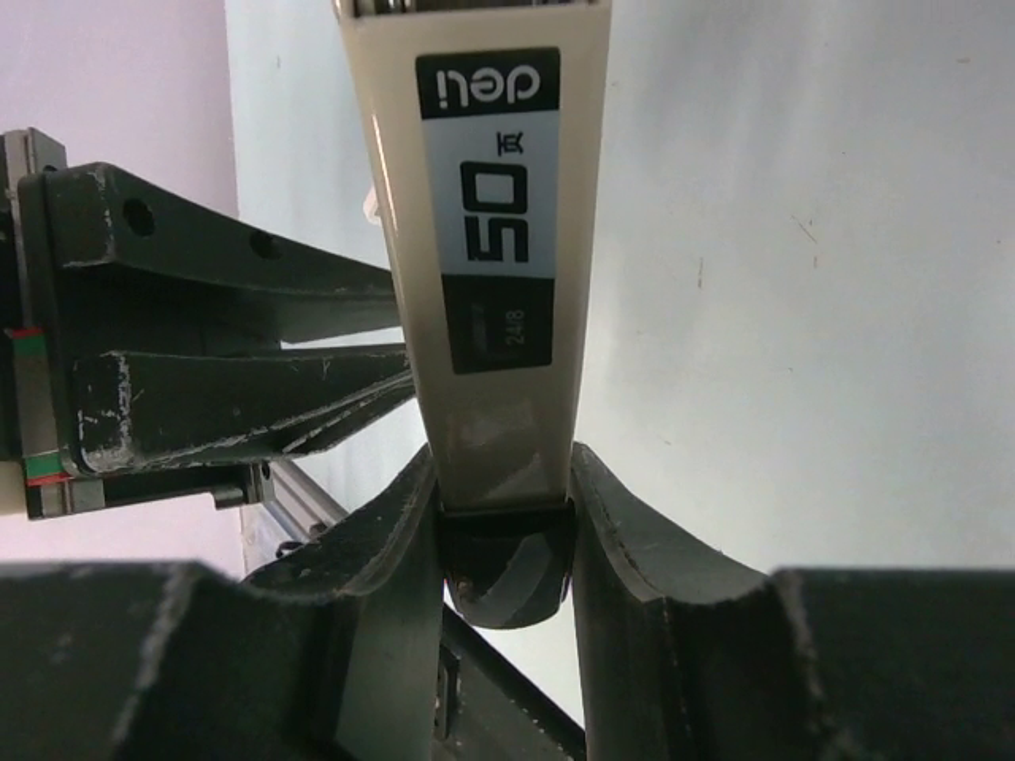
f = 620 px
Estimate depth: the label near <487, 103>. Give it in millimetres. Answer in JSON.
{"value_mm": 68}
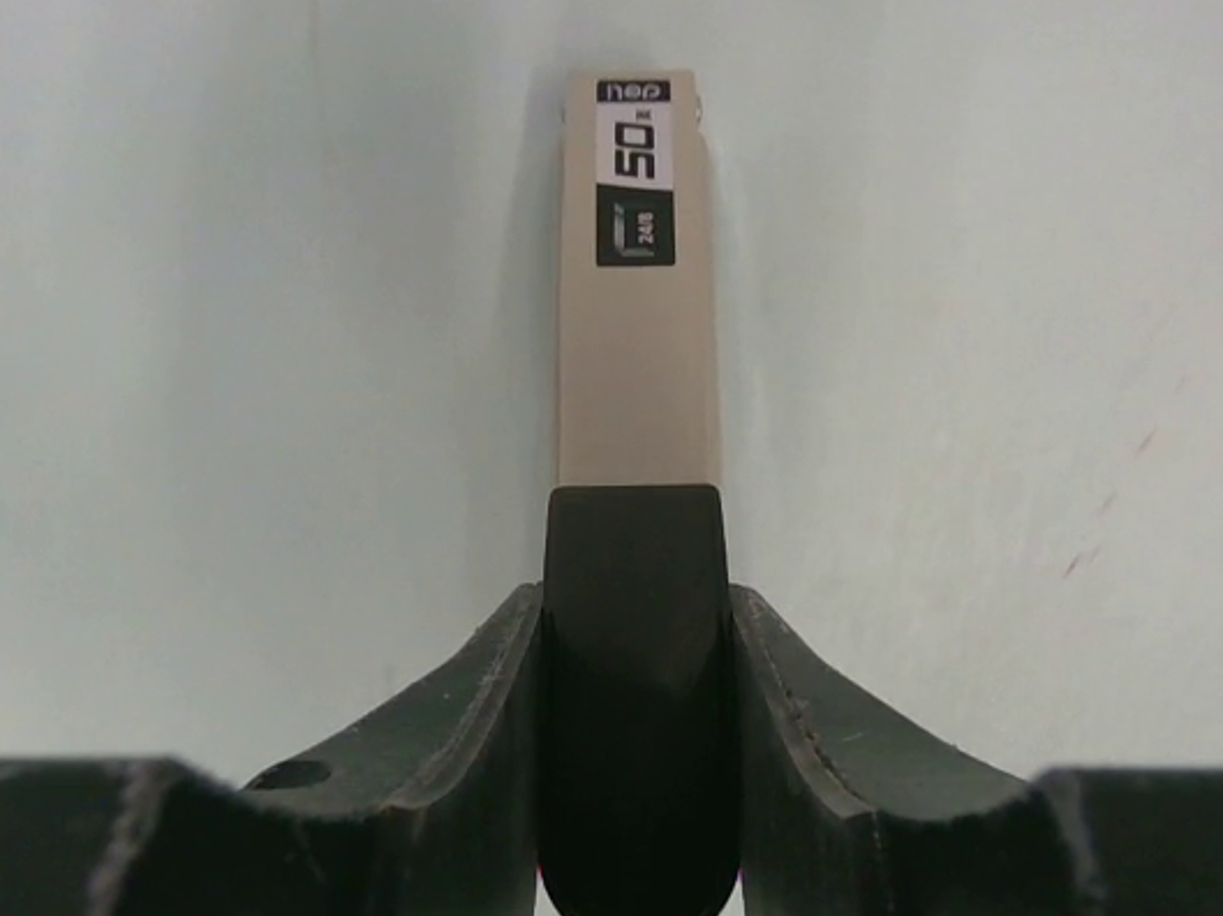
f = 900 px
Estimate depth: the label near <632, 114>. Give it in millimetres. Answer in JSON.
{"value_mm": 166}
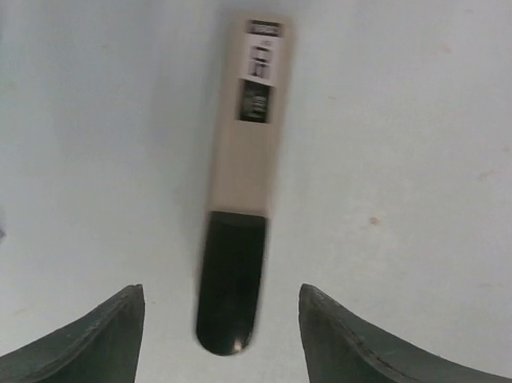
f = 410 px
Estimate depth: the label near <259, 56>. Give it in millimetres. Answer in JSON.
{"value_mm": 162}
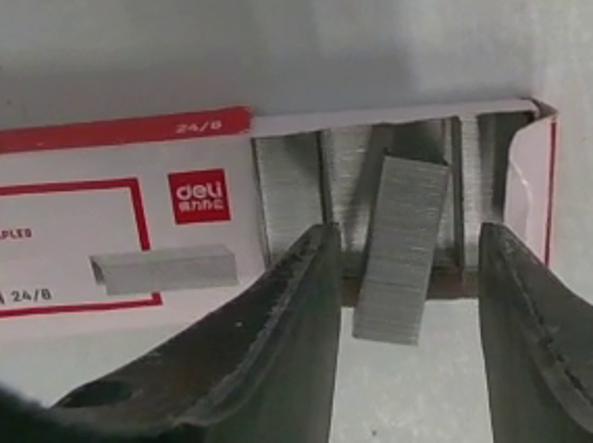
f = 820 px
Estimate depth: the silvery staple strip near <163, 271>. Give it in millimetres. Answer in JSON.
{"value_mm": 149}
